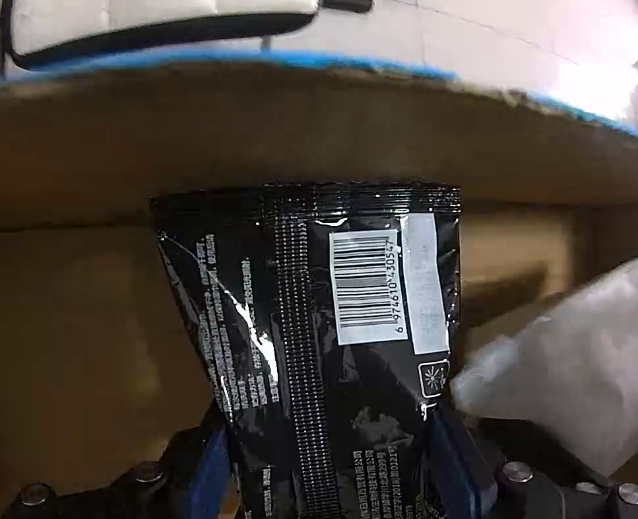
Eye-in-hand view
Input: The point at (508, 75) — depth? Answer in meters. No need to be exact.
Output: approximately 1.07 m
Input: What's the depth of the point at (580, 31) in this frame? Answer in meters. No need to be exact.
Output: approximately 1.20 m
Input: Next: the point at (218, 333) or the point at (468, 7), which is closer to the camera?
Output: the point at (218, 333)
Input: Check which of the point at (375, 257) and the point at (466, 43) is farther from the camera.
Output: the point at (466, 43)
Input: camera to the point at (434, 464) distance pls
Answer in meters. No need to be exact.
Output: approximately 0.09 m
